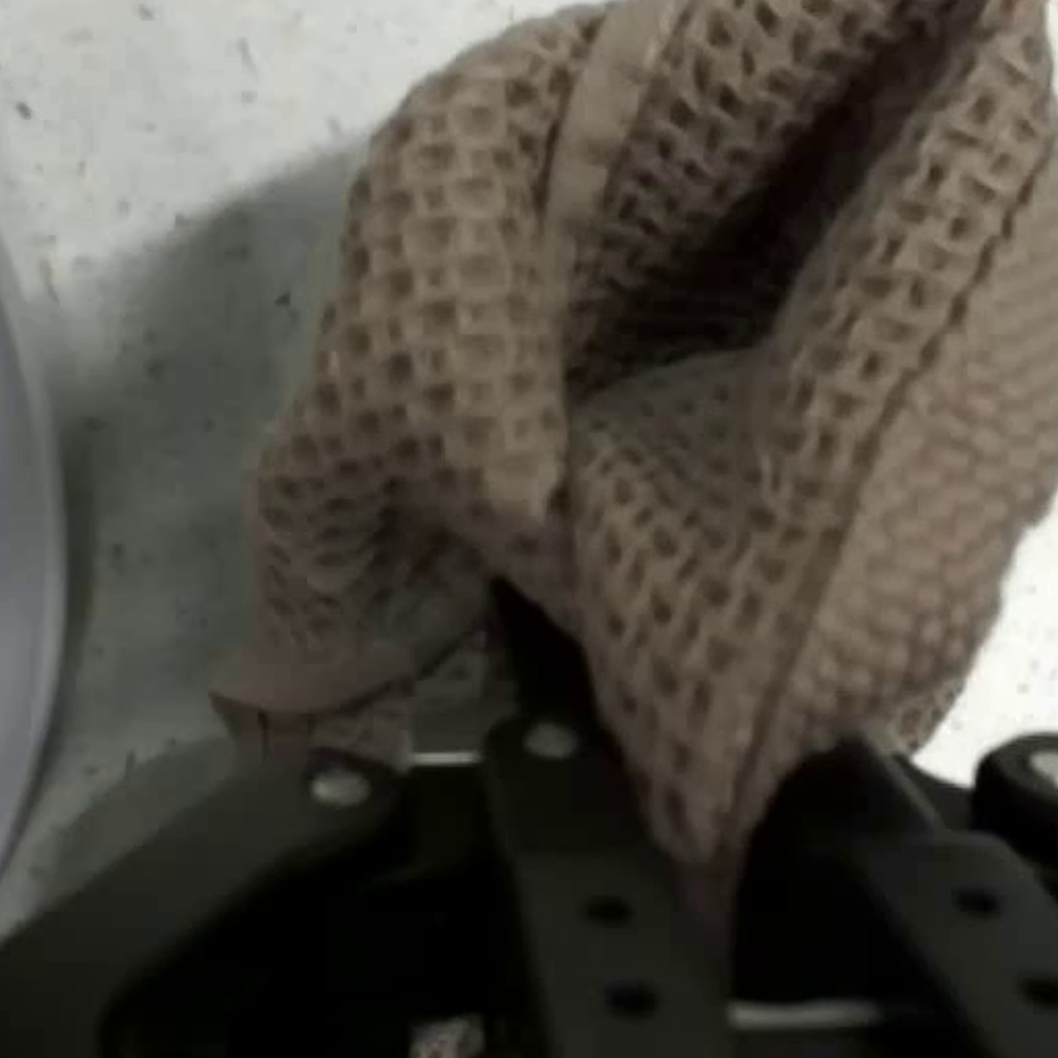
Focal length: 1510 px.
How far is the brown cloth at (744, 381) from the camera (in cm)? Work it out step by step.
True size ≈ 6.4 cm
Endpoints: (344, 228), (1048, 497)
Size in the image = √((1048 - 344)² + (497 - 228)²) = 754 px
Depth = focal length · true size / size in the image = 1510 · 6.4 / 754 = 12.8 cm
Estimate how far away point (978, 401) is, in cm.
11.9
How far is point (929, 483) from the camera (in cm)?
11.8
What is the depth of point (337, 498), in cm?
14.6
